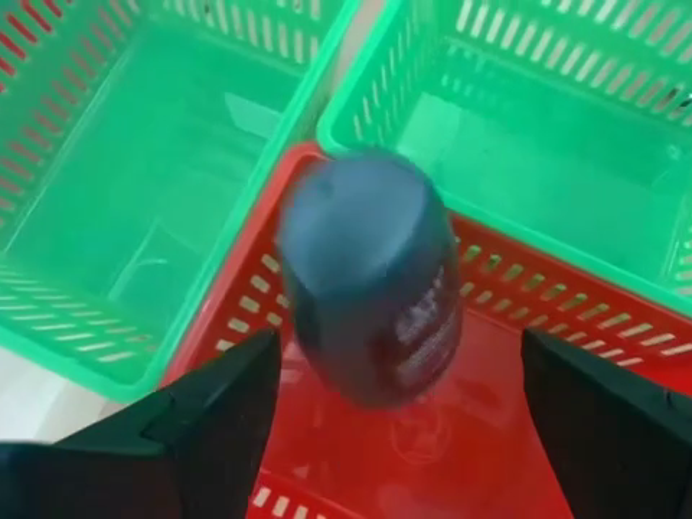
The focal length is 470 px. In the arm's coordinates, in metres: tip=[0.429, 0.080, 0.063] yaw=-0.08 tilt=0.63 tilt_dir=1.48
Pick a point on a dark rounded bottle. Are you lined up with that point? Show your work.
Dark rounded bottle: at (371, 274)
Spot straight below the gripper: (409, 345)
Error right in the image ≈ -0.010 m
Error up in the image ≈ 0.006 m
Image right, in the arm's axes = (cos(yaw), sin(yaw)) = (cos(-0.08), sin(-0.08)) = (0.997, -0.080)
Image up, in the arm's axes = (-sin(yaw), cos(yaw)) = (0.080, 0.997)
Move = error right · image right + error up · image up = -0.010 · (0.997, -0.080) + 0.006 · (0.080, 0.997) = (-0.009, 0.007) m
New position = tip + move = (0.429, 0.080) + (-0.009, 0.007) = (0.420, 0.087) m
Length of the move = √((-0.009)² + 0.007²) = 0.011 m
Lined up (within 0.02 m)? 0.011 < 0.02, so yes
